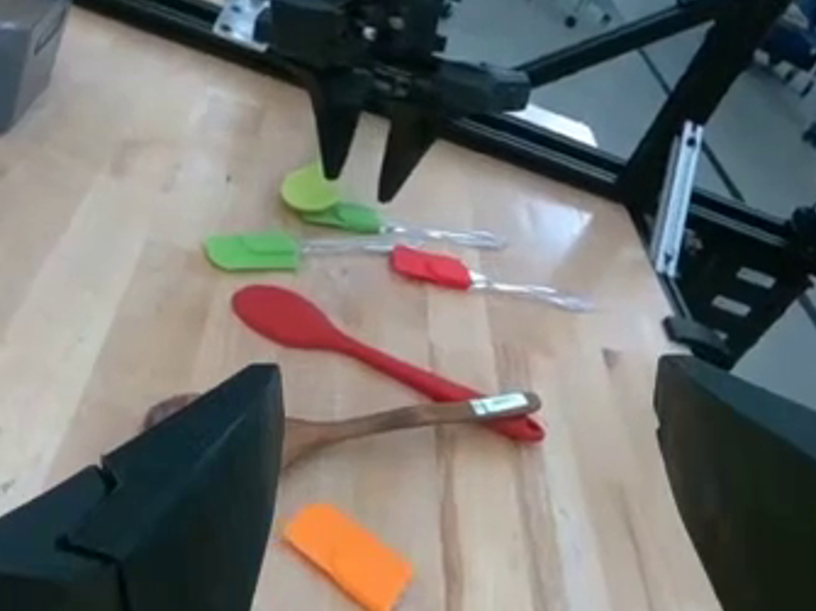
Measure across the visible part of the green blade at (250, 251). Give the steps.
True span ~ 6.1 cm
Edges: (205, 251), (298, 251)
Span in pixels = 298 - 205 = 93 px
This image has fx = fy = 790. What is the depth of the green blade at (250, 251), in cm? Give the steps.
Depth = focal length * true span / span in pixels = 790 * 6.1 / 93 = 51.8 cm
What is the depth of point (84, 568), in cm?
5.7
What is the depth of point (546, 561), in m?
0.40
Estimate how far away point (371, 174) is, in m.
0.65
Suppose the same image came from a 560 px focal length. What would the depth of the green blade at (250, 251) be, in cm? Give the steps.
Depth = focal length * true span / span in pixels = 560 * 6.1 / 93 = 36.7 cm
